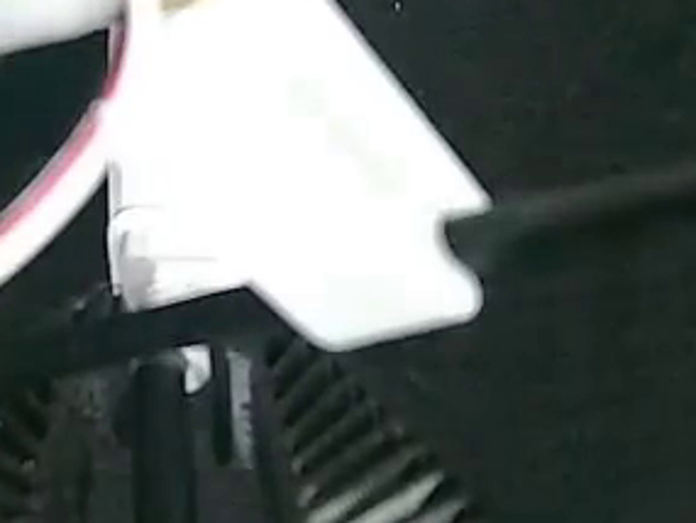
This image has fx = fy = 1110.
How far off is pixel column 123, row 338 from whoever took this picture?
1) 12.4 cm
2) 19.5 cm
1
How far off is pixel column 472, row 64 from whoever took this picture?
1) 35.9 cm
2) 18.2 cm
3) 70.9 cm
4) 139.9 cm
2
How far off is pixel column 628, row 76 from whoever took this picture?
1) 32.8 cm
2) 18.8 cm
2
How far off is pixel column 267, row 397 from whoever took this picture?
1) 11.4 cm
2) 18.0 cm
1
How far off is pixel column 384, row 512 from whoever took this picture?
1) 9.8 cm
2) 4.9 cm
1
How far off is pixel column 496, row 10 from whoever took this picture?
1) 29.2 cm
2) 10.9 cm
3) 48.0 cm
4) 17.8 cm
4
